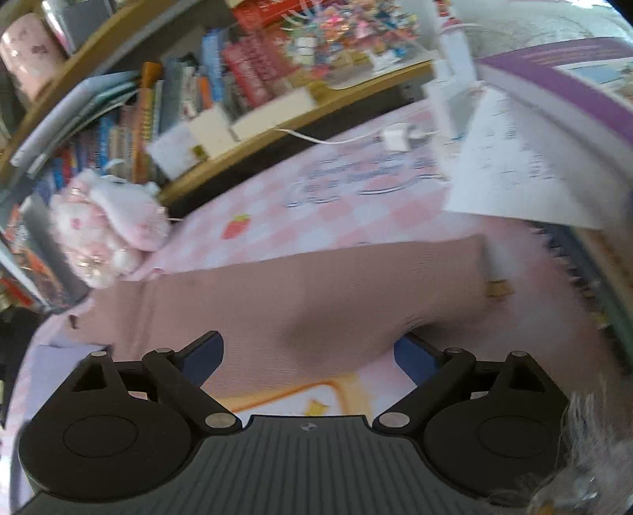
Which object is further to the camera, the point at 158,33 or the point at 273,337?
the point at 158,33

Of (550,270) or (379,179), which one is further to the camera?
(379,179)

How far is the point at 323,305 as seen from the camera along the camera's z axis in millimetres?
190

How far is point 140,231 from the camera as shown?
1.165 feet

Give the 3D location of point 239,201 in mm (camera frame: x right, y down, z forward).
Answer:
(-85, -80, 367)

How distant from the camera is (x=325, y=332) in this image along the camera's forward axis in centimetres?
17.7

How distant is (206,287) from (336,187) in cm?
15.9

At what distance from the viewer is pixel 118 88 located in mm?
328

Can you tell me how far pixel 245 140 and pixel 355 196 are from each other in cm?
22.9

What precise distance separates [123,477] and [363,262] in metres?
0.182

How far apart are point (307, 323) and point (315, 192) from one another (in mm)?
156

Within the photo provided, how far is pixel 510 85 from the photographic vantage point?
0.293ft

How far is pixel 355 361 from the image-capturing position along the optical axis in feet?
0.517

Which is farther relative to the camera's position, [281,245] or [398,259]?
[281,245]

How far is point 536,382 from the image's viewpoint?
0.062m

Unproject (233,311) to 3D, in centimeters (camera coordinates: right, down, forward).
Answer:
(-5.7, 3.8, 22.5)

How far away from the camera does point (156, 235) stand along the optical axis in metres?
0.373
